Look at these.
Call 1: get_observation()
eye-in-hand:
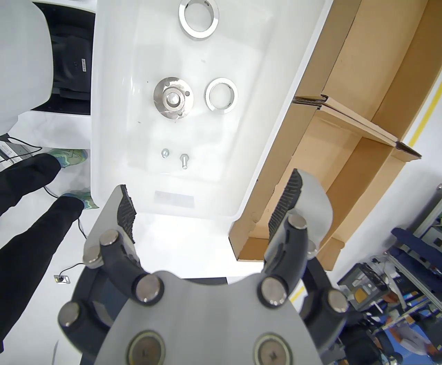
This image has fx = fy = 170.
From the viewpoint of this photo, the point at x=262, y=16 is 0.209 m away.
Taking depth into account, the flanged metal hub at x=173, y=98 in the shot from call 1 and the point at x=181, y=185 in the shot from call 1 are 0.155 m apart.
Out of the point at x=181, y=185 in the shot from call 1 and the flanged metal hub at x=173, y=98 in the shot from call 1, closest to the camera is the flanged metal hub at x=173, y=98 in the shot from call 1.
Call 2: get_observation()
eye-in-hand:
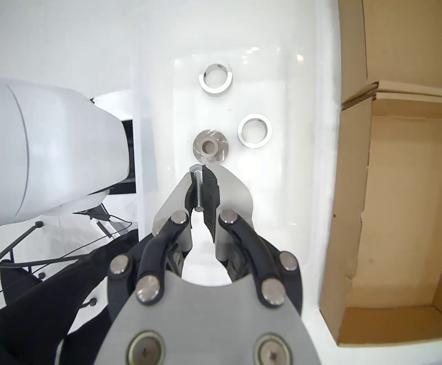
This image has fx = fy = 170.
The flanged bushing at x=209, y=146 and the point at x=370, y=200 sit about 0.255 m from each other.
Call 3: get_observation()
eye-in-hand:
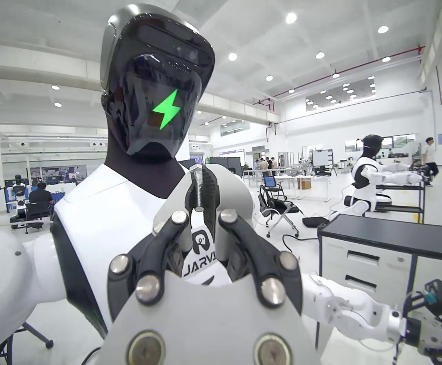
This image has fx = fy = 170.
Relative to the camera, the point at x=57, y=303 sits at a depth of 1.507 m.
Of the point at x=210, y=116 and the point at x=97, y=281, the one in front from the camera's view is the point at x=97, y=281.
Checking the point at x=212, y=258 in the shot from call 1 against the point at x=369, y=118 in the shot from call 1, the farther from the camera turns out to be the point at x=212, y=258 in the shot from call 1.
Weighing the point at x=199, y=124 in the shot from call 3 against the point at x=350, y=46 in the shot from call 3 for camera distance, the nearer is the point at x=350, y=46 in the shot from call 3.
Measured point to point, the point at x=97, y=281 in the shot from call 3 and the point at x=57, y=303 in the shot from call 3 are 2.225 m apart.
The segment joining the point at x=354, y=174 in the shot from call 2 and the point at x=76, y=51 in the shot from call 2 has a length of 1.316 m.
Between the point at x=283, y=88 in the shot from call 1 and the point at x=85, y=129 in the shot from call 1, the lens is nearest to the point at x=283, y=88 in the shot from call 1.
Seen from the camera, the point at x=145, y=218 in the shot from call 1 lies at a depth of 0.338 m.
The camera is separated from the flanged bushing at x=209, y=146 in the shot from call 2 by 0.247 m.
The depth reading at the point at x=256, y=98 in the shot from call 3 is 6.963 m.
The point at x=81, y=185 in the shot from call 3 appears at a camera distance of 0.257 m.
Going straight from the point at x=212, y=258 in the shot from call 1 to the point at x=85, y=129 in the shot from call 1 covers 0.590 m.
